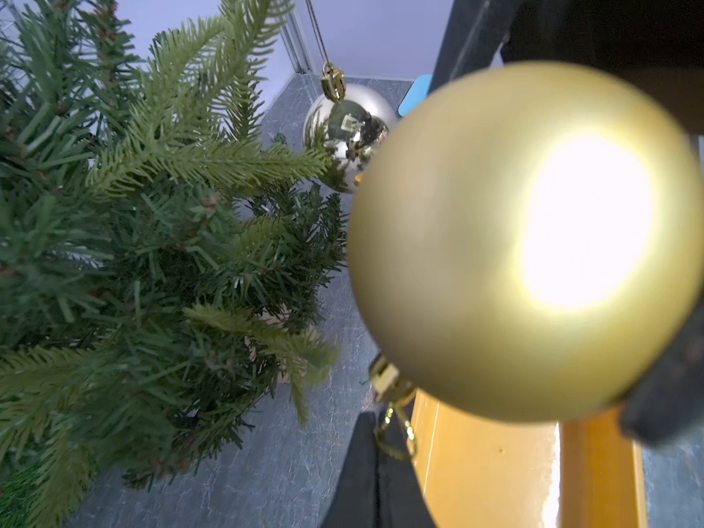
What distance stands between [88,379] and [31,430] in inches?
1.08

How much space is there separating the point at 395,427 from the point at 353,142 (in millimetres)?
135

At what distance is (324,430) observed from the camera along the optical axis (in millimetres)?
329

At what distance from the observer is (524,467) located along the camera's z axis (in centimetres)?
26.8

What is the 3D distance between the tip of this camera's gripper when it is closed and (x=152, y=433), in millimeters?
84

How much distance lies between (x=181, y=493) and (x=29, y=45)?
38.2 cm

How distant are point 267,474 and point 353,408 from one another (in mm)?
109

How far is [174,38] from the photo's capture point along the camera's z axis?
146 millimetres

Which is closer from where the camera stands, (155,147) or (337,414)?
(155,147)

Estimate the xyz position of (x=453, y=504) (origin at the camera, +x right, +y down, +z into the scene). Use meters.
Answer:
(0.094, 0.207, 0.270)

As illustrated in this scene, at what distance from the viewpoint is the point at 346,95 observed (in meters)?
0.161

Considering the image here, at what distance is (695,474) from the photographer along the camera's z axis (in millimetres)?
238

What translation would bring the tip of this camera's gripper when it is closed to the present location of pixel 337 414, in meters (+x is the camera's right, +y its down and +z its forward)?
(-0.021, 0.107, 0.238)

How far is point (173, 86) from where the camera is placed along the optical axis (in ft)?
0.477

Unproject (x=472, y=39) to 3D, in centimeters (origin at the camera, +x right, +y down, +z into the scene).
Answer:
(2.9, -5.0, 6.8)

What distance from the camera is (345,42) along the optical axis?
2.009 ft

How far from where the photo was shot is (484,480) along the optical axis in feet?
0.890

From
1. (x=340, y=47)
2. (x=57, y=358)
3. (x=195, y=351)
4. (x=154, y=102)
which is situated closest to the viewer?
(x=195, y=351)

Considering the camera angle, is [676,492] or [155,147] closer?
[155,147]

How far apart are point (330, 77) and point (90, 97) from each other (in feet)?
0.383

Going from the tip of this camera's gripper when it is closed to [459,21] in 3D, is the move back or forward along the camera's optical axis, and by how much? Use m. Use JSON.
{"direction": "back", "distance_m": 0.028}

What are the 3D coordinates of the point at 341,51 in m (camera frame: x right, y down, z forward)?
(-0.020, -0.426, 0.631)

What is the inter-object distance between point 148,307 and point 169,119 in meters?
0.083

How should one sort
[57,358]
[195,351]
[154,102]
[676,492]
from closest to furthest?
[195,351]
[154,102]
[57,358]
[676,492]

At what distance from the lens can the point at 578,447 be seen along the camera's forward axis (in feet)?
0.856

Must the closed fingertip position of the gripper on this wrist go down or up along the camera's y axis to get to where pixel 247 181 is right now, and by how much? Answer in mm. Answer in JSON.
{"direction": "up", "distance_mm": 91}

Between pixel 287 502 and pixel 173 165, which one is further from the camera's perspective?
pixel 287 502
